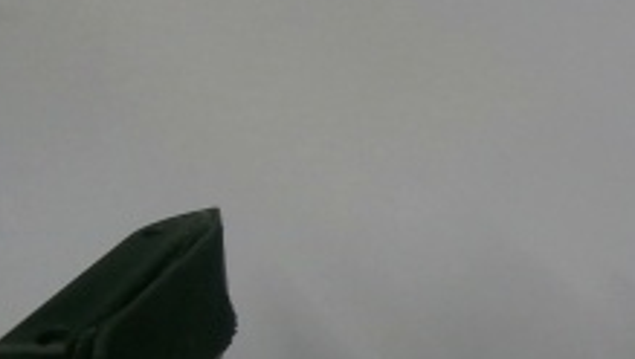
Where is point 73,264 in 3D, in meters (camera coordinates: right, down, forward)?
(-0.065, 0.024, 0.184)

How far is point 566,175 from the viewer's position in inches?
7.25

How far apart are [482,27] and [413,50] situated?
3.2 centimetres

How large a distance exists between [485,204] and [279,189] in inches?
2.44

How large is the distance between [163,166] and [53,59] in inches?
3.31

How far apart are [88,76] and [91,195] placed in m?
0.065

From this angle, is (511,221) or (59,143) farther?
(59,143)

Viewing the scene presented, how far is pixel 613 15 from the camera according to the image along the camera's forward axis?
0.805ft

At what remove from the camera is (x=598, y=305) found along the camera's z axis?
15.0 cm

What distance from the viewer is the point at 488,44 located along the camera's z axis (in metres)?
0.239

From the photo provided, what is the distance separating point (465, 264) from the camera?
16.6 centimetres

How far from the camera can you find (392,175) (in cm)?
19.4

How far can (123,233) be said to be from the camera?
0.190 m

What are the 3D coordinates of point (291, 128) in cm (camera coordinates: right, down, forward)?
(-0.8, -1.7, 21.5)

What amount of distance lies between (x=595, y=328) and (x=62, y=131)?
18.1 cm

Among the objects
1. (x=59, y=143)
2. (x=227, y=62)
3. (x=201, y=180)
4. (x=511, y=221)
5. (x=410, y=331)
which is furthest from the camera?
(x=227, y=62)

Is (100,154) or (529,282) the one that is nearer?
(529,282)

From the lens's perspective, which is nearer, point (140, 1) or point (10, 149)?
point (10, 149)

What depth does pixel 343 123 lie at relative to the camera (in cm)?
21.5

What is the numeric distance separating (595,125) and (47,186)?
0.175 meters

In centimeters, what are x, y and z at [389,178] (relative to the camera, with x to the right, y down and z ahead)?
(2.3, 0.0, 19.3)

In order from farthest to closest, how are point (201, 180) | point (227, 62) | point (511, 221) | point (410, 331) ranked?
point (227, 62) > point (201, 180) > point (511, 221) > point (410, 331)

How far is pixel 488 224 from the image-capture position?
0.573ft
